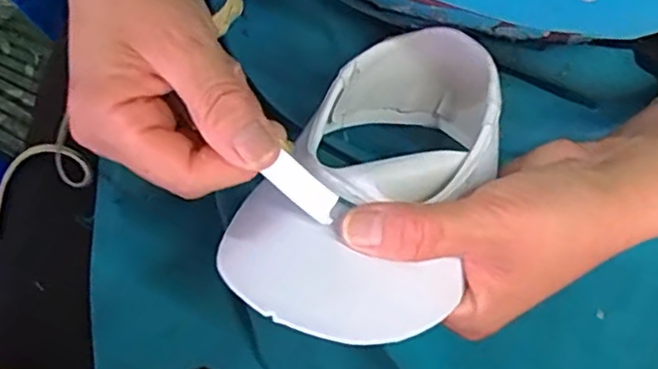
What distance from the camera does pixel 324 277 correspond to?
0.237 meters

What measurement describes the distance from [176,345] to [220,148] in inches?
10.05

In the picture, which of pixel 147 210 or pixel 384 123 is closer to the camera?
pixel 384 123

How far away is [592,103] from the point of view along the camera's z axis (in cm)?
32.7

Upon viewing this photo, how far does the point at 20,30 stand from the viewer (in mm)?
1038

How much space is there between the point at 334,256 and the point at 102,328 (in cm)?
24.0

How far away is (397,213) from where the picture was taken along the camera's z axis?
0.769 feet

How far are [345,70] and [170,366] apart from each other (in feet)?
0.883

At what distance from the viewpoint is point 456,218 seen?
0.760 ft

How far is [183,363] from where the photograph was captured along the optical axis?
459mm

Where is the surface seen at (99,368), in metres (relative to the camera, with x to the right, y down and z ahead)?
(-0.153, 0.123, 0.429)

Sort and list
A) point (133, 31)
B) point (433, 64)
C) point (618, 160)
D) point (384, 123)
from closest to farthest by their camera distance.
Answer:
point (133, 31), point (618, 160), point (433, 64), point (384, 123)

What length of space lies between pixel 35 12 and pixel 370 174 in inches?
25.81

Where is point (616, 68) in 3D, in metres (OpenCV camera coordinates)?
(0.140, -0.057, 0.314)

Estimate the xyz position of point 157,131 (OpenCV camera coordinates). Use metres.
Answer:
(-0.062, -0.019, 0.233)

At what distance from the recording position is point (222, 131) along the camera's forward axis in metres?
0.230

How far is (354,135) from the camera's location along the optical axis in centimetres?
34.2

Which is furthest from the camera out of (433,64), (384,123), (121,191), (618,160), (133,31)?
(121,191)

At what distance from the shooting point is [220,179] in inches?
9.43

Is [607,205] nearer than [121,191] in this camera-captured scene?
Yes

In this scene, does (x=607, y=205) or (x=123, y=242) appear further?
(x=123, y=242)

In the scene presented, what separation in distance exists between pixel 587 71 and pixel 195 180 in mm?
199

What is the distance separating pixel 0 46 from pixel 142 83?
931 mm
